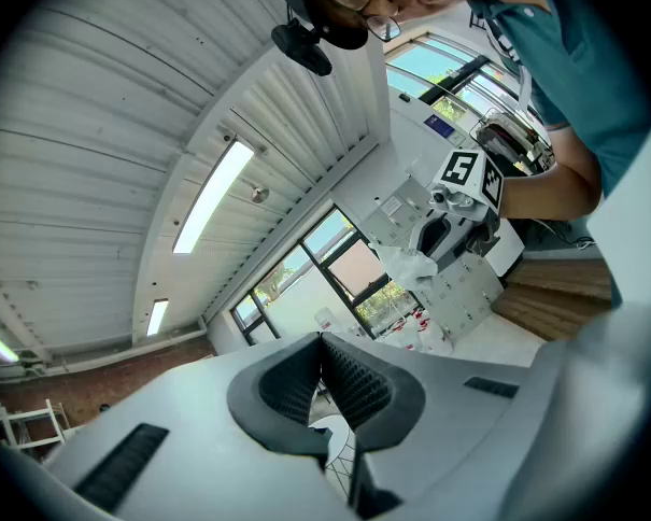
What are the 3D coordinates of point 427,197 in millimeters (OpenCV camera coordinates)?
(1513, -911, 2077)

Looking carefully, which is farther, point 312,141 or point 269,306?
point 269,306

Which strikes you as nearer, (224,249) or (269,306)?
(224,249)

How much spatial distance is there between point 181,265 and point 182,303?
5.124ft

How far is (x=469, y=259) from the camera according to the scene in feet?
6.212

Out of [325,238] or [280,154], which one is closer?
[280,154]

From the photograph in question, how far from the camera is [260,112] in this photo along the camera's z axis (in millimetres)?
1314

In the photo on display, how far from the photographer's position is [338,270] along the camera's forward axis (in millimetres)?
3572

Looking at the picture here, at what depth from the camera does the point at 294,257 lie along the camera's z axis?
3.863 metres

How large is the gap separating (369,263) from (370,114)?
280.8 centimetres

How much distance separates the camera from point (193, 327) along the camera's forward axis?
13.667 feet

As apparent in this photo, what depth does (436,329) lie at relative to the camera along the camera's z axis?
1.975 m

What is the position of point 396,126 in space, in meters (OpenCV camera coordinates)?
(1.541, -2.818, 2.672)

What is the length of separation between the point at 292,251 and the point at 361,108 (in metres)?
3.257

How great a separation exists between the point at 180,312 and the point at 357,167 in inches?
220.29

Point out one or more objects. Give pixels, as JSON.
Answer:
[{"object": "wrapper", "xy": [410, 268]}]

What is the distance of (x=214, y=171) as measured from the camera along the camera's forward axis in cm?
116.8

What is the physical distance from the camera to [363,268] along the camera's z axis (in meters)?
3.417
